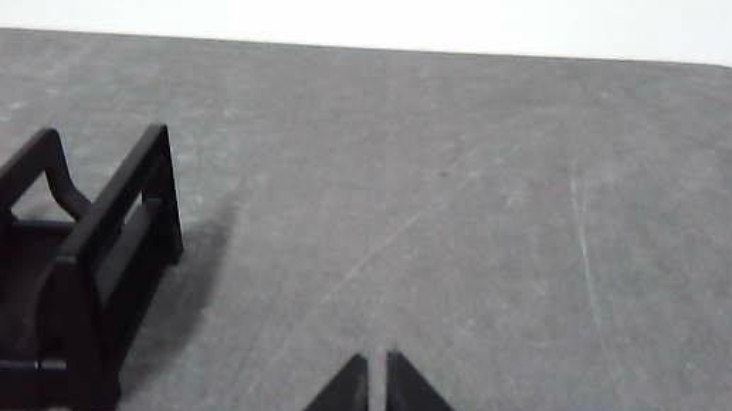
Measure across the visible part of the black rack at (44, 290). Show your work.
True size ≈ 13.1 cm
Edges: (44, 407), (46, 129)
Apparent size = √((46 - 44)² + (407 - 129)²) = 278 px
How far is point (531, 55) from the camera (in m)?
0.71
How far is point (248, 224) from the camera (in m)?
0.39
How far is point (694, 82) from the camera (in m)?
0.66
